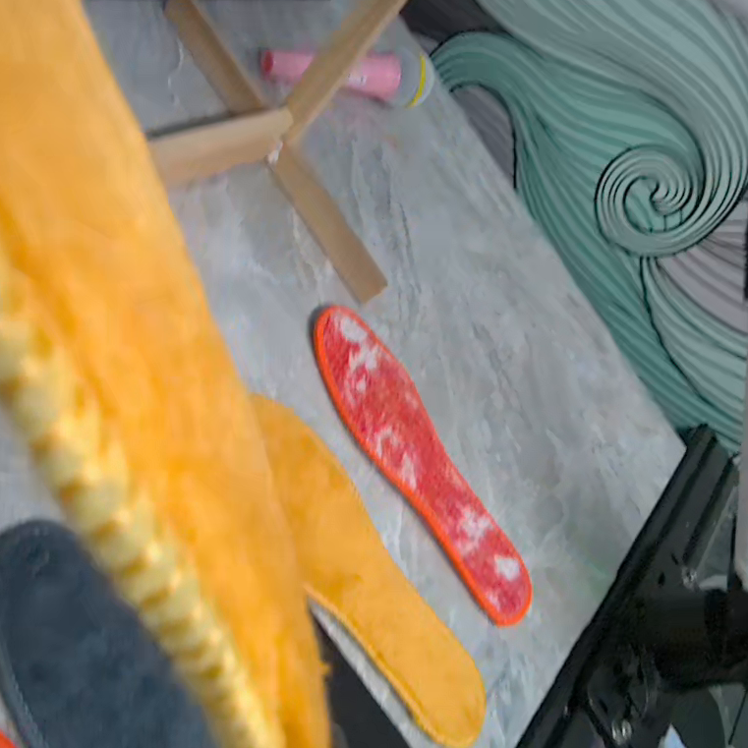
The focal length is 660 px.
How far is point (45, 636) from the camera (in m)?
0.296
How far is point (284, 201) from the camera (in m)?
0.509
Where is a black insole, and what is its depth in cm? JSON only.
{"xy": [107, 719], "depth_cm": 29.6}
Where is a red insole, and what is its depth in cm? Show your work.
Position in the image: (369, 382)
Endpoints: (323, 312), (514, 622)
Apparent span = √((514 - 323)² + (622 - 312)²) = 364 px
Actual span ≈ 24.0 cm
Distance from the camera = focal length · actual span / apparent span = 660 · 24.0 / 364 = 43.5 cm
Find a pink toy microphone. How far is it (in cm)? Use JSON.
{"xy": [395, 80], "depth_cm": 60.4}
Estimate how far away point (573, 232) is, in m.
0.756
